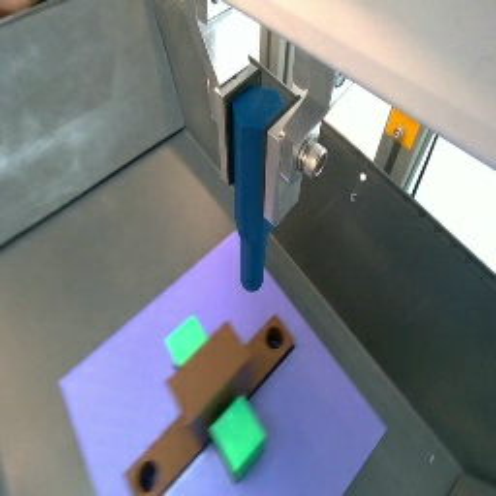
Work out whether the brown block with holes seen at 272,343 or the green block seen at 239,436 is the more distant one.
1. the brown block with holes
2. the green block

1

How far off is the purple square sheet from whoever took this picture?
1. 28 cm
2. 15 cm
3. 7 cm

1

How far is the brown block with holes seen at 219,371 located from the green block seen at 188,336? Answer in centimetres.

5 cm

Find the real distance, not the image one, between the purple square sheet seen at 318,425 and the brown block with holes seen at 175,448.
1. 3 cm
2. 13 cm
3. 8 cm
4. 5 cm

2

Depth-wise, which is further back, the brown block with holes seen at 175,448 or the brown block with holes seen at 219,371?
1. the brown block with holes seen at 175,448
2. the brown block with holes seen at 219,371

1

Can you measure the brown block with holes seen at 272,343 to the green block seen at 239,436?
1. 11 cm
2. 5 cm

1

